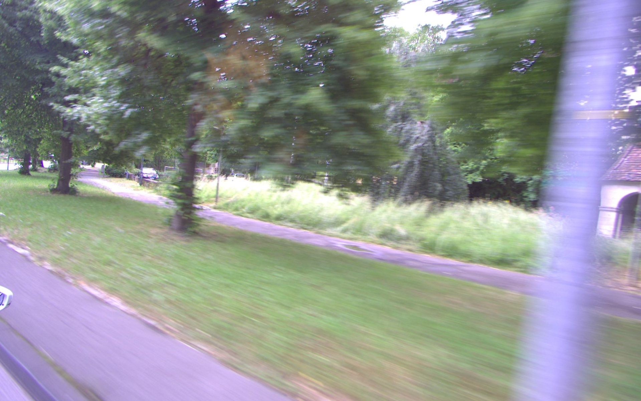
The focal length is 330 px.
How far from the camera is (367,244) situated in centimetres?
1111

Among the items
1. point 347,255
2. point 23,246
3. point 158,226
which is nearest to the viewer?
point 23,246

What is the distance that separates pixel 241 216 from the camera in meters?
15.2

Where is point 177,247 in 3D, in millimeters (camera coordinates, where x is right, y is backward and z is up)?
(-2750, -6280, -701)

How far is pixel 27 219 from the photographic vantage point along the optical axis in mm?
7213

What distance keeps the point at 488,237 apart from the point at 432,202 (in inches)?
131

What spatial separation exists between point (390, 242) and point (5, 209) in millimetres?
10809

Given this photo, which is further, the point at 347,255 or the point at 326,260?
the point at 347,255

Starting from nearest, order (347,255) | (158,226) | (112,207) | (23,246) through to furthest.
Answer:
1. (23,246)
2. (347,255)
3. (158,226)
4. (112,207)

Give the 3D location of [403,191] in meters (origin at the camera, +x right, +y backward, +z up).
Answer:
(4.14, -16.84, 0.87)

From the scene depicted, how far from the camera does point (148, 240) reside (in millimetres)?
6595

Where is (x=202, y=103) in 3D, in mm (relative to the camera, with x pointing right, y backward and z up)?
(-2081, -5733, 1769)

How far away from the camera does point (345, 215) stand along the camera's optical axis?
13.5 metres

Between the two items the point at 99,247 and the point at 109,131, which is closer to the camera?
the point at 99,247

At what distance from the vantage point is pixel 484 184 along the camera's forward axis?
1008 inches

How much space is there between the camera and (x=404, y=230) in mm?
11814

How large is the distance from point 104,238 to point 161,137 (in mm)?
4255

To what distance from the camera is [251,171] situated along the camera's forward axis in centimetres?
609

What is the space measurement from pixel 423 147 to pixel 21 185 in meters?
19.5

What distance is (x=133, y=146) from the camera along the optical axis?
285 inches

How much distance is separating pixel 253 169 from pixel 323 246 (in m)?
4.41

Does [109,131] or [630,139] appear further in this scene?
[109,131]

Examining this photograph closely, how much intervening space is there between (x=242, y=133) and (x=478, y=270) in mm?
6938
